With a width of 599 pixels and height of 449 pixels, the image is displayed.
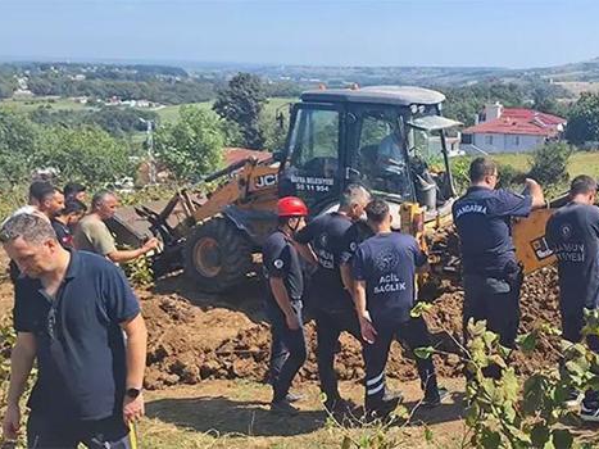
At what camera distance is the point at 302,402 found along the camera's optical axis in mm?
6840

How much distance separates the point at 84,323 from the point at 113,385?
322 mm

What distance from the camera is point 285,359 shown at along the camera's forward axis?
6.69m

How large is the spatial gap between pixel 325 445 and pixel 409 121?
398 cm

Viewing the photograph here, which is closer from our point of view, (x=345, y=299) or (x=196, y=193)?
(x=345, y=299)

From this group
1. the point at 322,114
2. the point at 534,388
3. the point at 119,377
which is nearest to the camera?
the point at 534,388

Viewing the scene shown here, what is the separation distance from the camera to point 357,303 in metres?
5.81

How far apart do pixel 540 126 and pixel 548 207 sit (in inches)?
2929

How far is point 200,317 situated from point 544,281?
11.6ft

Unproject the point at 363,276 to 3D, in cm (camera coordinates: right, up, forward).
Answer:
(42, -34, 577)

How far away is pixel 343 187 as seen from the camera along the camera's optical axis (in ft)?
30.0

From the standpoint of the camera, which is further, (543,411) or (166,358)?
(166,358)

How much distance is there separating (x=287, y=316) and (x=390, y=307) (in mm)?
885

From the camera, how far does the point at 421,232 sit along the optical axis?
8.15 metres

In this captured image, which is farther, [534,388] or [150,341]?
[150,341]

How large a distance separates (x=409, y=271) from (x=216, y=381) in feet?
8.09

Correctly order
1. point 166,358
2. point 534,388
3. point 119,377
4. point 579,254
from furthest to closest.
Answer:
point 166,358 → point 579,254 → point 119,377 → point 534,388

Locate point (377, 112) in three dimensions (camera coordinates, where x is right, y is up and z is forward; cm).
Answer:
(80, 114, 896)

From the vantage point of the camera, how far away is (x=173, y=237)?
1113 centimetres

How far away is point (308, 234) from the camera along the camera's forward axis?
20.9ft

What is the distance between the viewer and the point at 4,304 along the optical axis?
10.4 meters

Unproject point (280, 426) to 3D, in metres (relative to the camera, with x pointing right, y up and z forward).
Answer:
(-0.14, -1.45, 6.31)

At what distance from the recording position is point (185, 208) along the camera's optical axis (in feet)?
36.8
